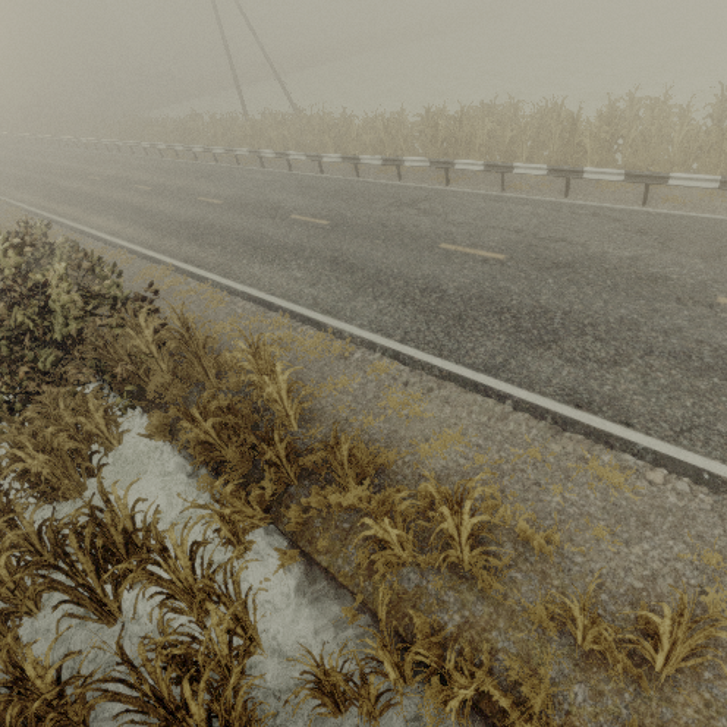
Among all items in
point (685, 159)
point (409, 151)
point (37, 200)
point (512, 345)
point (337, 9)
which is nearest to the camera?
point (512, 345)

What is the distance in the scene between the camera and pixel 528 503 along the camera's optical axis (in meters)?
6.29

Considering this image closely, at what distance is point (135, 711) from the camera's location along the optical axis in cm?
488

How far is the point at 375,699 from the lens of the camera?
4826 mm

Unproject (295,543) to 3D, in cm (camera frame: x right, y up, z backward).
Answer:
(-94, -248, -677)

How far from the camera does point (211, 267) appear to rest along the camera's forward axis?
1344 centimetres

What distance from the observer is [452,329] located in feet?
29.7

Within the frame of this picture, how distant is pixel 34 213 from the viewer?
2226cm

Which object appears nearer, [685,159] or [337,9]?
[685,159]

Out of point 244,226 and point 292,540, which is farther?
point 244,226

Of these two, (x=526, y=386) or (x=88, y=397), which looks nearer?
(x=526, y=386)

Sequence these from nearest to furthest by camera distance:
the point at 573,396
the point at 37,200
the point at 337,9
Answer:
the point at 573,396
the point at 37,200
the point at 337,9

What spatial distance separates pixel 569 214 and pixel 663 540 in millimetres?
8643

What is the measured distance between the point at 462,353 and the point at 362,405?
203cm

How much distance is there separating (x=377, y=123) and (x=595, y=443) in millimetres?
17196

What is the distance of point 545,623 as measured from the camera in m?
5.13

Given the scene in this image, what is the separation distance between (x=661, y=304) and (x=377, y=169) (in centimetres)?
1278

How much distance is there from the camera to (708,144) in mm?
12813

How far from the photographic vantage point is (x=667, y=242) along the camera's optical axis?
9829 mm
